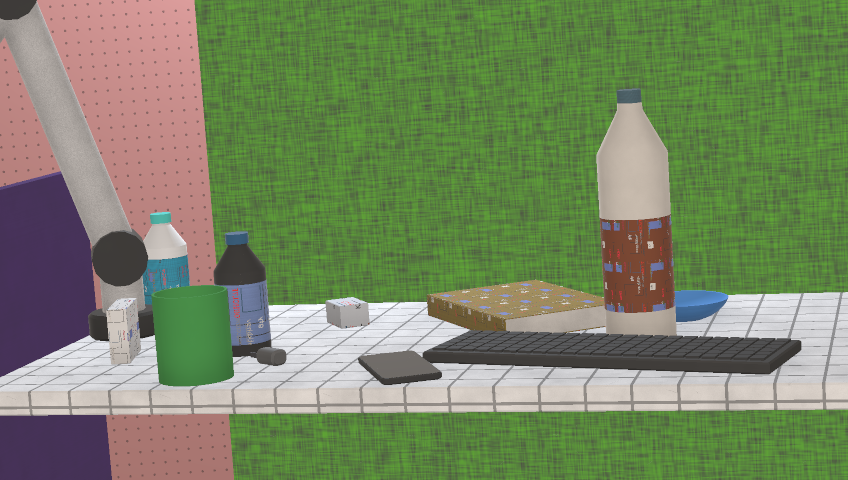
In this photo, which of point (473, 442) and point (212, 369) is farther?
point (473, 442)

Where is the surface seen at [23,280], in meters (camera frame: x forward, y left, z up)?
(2.639, 0.563, -0.057)

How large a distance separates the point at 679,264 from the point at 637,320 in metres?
0.669

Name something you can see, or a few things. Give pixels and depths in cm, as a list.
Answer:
- phone (399, 367): 223.0 cm
- keyboard (617, 351): 219.4 cm

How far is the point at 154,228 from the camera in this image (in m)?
2.702

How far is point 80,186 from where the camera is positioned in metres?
2.557

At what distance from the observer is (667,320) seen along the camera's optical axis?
231.7cm

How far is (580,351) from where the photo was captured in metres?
2.208

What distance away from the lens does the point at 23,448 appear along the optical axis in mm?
2624

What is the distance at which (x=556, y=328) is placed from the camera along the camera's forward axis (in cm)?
241.4

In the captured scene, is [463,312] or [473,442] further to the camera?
[473,442]

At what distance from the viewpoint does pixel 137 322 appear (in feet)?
8.133

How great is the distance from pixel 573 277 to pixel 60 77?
35.80 inches

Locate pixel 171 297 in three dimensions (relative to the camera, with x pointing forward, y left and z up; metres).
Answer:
(2.309, 0.311, -0.071)

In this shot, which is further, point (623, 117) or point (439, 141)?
point (439, 141)

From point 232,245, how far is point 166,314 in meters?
0.197

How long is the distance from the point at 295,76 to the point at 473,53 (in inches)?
11.85

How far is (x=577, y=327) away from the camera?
7.958 ft
